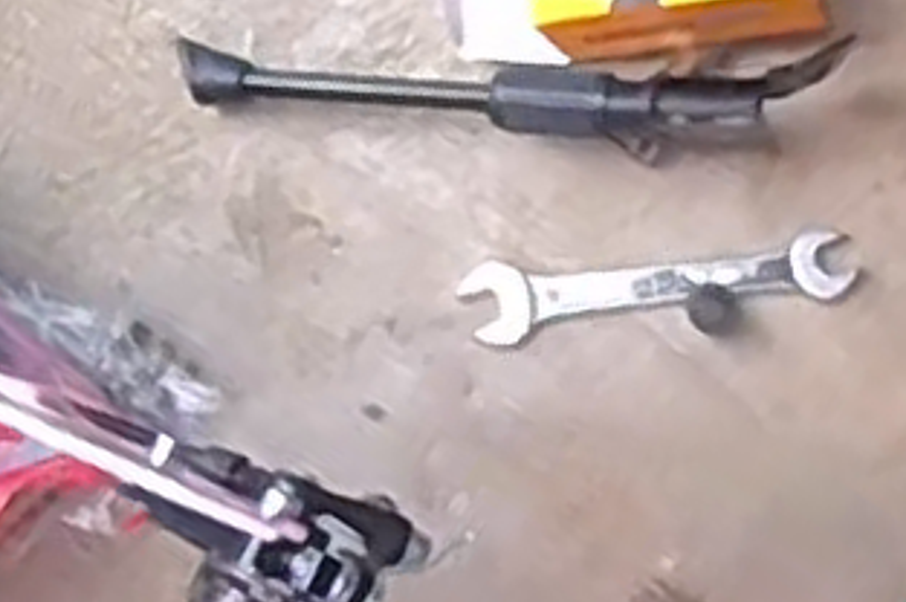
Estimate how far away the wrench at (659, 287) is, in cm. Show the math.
Edges: (458, 300), (856, 263)
Physical span parallel to the image plane: about 15.9 cm
Span in pixels = sqrt((856 - 458)^2 + (300 - 263)^2) = 400 px
Focal length: about 1790 px
Depth = focal length * physical span / span in pixels = 1790 * 15.9 / 400 = 71.2 cm
